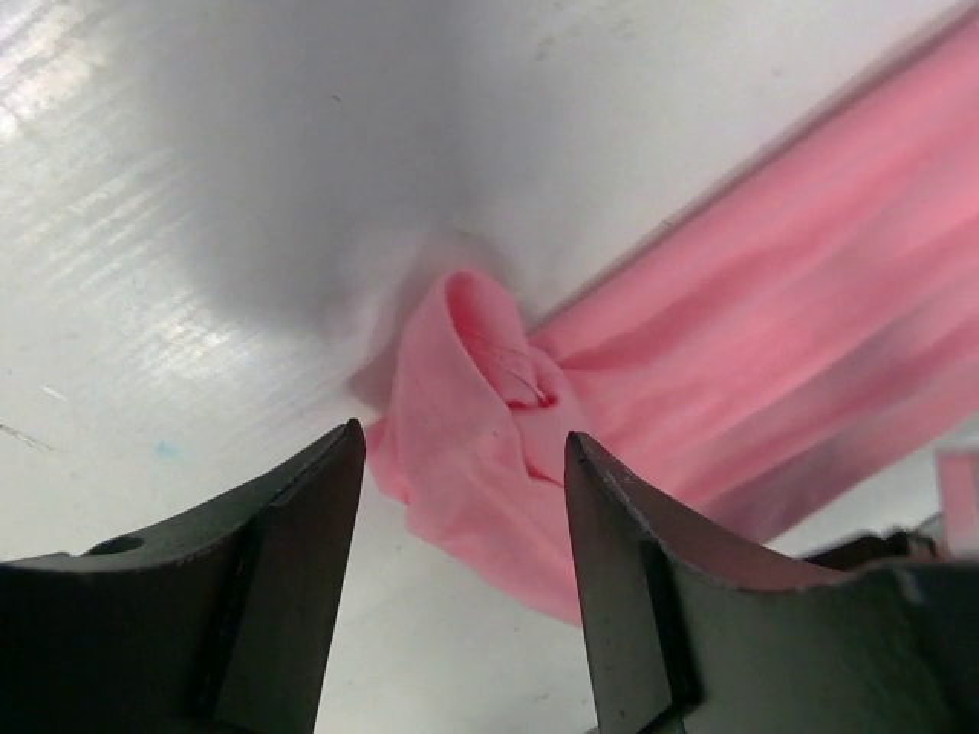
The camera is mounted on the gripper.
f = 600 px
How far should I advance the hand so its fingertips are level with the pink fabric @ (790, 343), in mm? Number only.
66

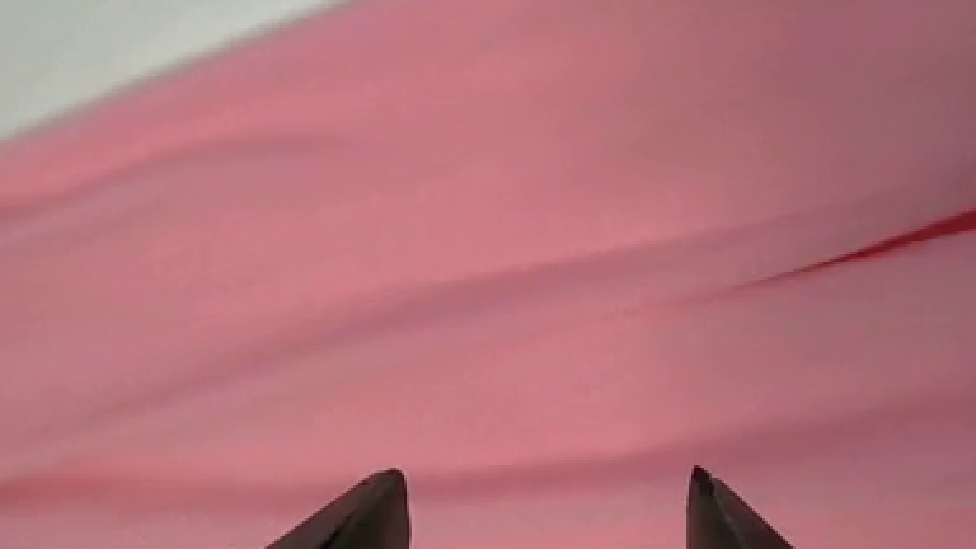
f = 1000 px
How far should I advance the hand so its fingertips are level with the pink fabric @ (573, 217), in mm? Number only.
100

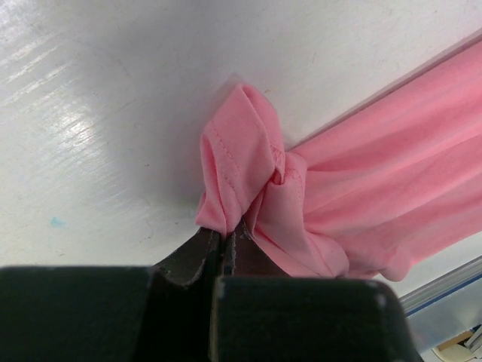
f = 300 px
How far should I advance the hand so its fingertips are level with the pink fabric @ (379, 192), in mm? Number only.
27

